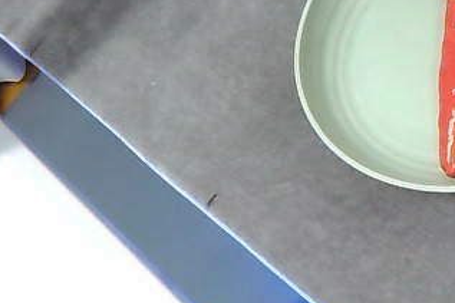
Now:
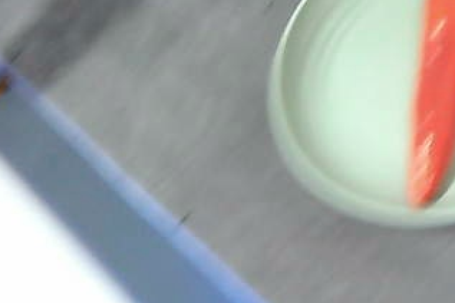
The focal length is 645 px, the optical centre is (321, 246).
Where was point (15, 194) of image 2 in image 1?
[43, 182]
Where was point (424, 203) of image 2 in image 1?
[454, 175]
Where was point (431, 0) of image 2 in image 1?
out of view
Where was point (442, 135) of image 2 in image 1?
out of view
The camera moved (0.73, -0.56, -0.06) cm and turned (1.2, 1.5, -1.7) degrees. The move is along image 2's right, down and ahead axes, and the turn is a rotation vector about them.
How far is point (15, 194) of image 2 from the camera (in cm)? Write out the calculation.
Match in image 1: (43, 182)
Lens distortion: small
With the camera's turn undone = (43, 182) rotated by (-1.2, -1.5, 1.7) degrees = (25, 186)
Shift in x = 25 - 15 = 10 px
Pixels from centre = 25 - 321 = -296 px
Depth = (focal length · move right - pixels from centre · move ahead) / shift = (645 · 0.73 - (-296) · (-0.06)) / 10 = (470.85 - 17.76) / 10 = 453.09 / 10 = 45.3 cm
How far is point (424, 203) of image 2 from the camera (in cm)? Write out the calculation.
Match in image 1: (454, 175)
Lens distortion: small
With the camera's turn undone = (454, 175) rotated by (-1.2, -1.5, 1.7) degrees = (438, 193)
Shift in x = 438 - 424 = 14 px
Pixels from centre = 438 - 321 = 117 px
Depth = (focal length · move right - pixels from centre · move ahead) / shift = (645 · 0.73 - 117 · (-0.06)) / 14 = (470.85 - (-7.02)) / 14 = 477.87 / 14 = 34.1 cm
